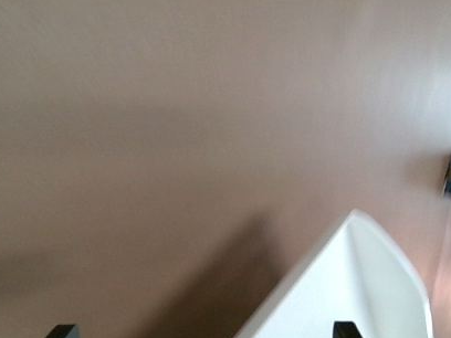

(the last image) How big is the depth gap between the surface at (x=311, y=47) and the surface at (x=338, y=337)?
About 10.4 inches.
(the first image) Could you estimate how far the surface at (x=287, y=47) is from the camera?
About 14.9 inches.
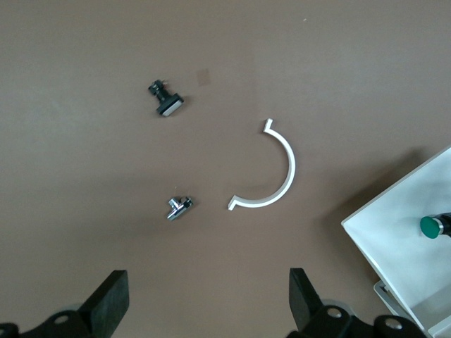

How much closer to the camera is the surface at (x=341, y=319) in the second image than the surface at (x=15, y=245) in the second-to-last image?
5.7 inches.
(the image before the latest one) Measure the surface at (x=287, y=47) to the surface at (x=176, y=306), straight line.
About 9.4 inches.
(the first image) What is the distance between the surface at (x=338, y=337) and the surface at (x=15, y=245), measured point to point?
About 7.5 inches.
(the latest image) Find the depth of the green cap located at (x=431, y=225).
About 18.9 inches.
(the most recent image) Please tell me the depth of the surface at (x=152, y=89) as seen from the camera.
About 19.8 inches.
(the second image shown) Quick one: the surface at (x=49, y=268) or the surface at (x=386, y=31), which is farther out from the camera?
The surface at (x=49, y=268).
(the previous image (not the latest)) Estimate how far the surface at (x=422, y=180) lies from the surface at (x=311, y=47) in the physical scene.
About 14.6 inches.
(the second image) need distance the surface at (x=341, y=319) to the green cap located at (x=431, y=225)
About 19.7 inches.
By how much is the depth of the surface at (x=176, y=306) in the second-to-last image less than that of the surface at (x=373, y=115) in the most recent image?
7.3 inches.
